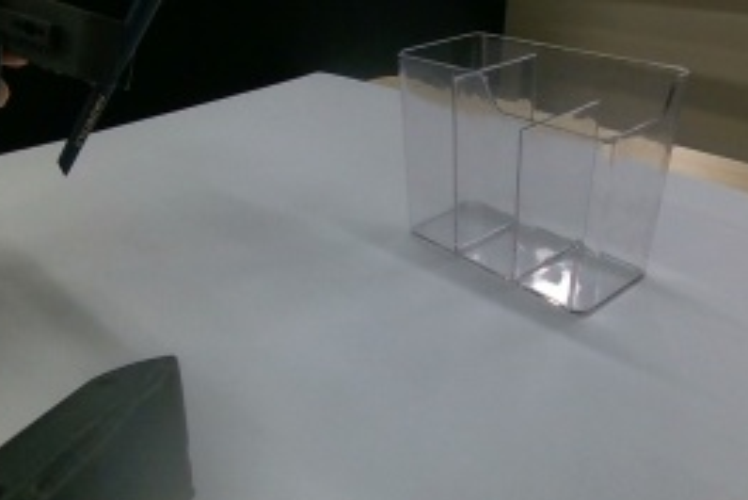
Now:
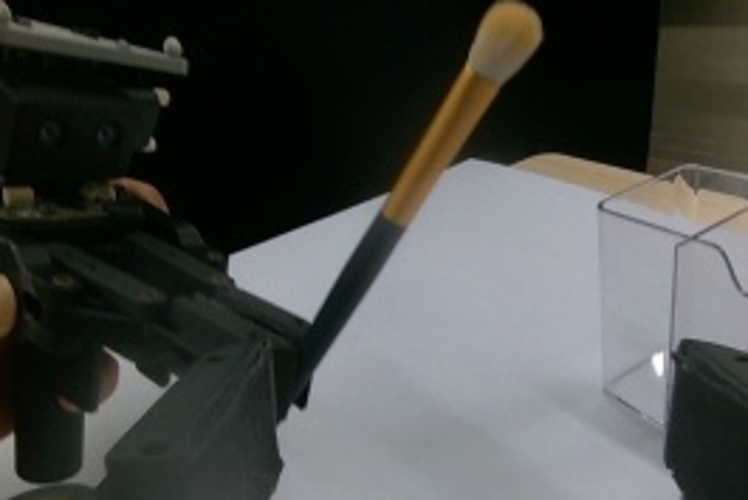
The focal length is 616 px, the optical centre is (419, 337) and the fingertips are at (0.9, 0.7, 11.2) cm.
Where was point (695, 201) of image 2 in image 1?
[484, 63]
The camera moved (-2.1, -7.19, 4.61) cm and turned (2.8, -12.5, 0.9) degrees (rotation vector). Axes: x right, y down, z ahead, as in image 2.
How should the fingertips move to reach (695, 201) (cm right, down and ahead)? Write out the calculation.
In image 1: (484, 63)
Lens distortion: small
Without the rotation = (484, 63) rotated by (-2.8, 12.5, -0.9) degrees = (618, 84)
Shift in y = 84 - 201 = -117 px
Pixels from centre = 84 - 337 = -253 px
Depth = (focal length · move down - pixels from centre · move ahead) / shift = (616 · (-7.19) - (-253) · 4.61) / (-117) = (-4429.04 - (-1166.33)) / (-117) = -3262.71 / (-117) = 27.9 cm
Right of the camera = (x - centre x) · depth / focal length = (695 - 419) · 27.9 / 616 = 12.5 cm
Down from the camera = (y - centre y) · depth / focal length = (201 - 337) · 27.9 / 616 = -6.2 cm
Offset = (right, down, depth) - fingertips = (12.5, -6.2, 27.9) - (0.9, 0.7, 11.2) = (11.6, -6.9, 16.7) cm
Between the fingers? no
